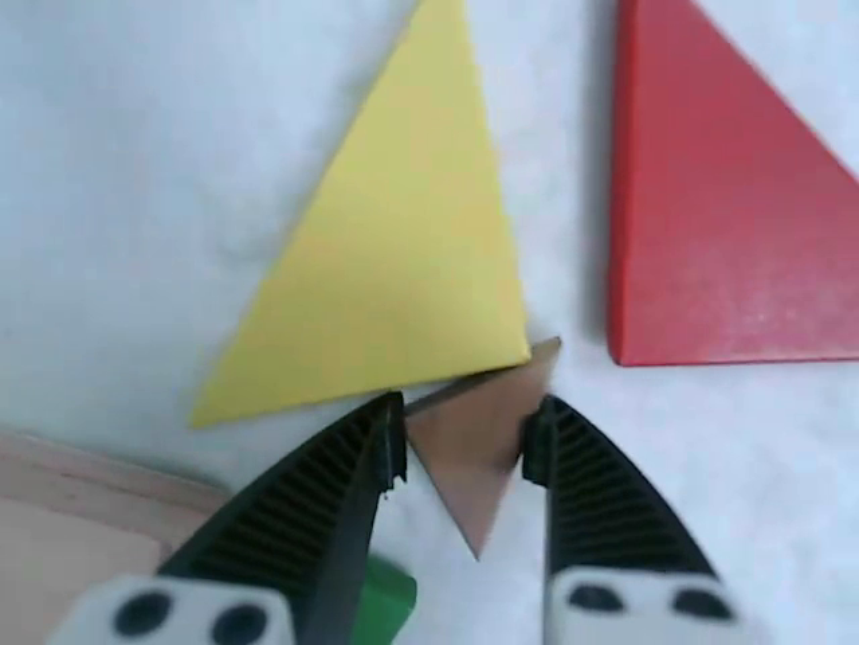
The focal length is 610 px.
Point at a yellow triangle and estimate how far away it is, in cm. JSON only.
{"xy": [396, 255], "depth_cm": 11.4}
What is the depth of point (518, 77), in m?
0.105
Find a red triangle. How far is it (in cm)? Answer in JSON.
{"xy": [717, 215], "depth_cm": 10.4}
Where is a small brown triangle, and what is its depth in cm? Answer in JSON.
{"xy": [473, 450], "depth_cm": 12.1}
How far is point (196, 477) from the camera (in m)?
0.137
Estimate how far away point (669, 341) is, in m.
0.110
